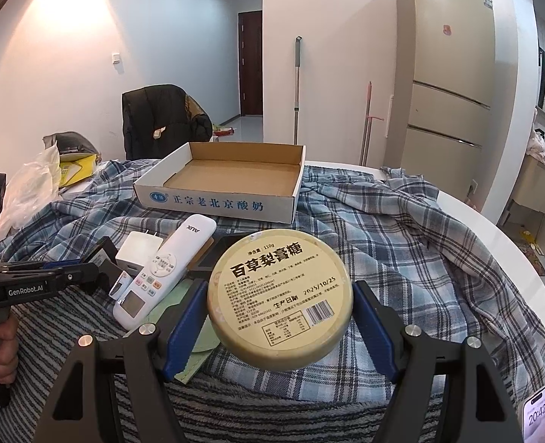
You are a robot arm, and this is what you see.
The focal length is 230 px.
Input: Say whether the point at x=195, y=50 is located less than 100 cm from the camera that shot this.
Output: No
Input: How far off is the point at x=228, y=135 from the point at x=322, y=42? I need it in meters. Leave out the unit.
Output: 2.177
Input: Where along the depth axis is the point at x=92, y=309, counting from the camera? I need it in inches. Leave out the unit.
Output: 6.6
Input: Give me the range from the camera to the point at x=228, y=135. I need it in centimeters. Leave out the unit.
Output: 316.5
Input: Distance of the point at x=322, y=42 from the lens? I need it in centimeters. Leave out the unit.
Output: 121.7
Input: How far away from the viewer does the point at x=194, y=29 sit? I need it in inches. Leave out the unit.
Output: 85.6
